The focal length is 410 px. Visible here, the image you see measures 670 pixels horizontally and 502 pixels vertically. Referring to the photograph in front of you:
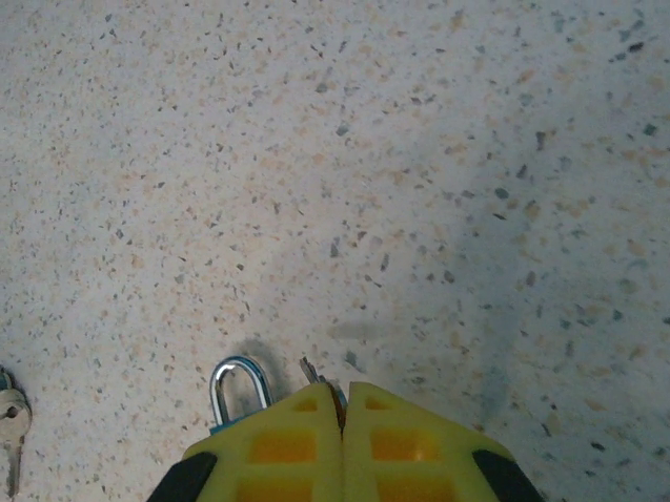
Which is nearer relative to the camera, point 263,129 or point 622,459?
point 622,459

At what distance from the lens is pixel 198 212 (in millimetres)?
148

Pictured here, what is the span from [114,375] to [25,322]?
6.7cm

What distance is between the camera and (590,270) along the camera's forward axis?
0.301 feet

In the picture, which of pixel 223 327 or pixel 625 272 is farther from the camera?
pixel 223 327

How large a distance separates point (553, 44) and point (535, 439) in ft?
0.313

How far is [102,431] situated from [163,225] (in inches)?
3.24

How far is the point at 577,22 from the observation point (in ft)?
0.329

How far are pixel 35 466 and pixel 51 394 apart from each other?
30 millimetres

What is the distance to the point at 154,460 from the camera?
0.466 feet

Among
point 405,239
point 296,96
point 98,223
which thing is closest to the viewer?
point 405,239

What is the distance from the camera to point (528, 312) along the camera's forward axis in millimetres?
96

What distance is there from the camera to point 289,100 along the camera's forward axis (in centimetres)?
13.7

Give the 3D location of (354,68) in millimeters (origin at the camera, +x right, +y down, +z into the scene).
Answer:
(6, -56, 127)

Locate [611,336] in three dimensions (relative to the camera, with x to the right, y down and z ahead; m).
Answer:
(0.060, 0.019, 0.088)

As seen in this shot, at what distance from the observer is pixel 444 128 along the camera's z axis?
0.367 feet

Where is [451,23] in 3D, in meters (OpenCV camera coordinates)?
(0.033, -0.064, 0.115)

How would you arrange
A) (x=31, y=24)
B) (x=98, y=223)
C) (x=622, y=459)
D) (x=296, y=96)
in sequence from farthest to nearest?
(x=31, y=24) → (x=98, y=223) → (x=296, y=96) → (x=622, y=459)

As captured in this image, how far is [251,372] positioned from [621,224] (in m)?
0.102

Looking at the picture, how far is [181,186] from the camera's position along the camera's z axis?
154mm

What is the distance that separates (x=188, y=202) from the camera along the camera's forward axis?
15.1 centimetres

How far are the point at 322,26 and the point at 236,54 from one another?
3.6 cm

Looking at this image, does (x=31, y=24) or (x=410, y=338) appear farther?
(x=31, y=24)
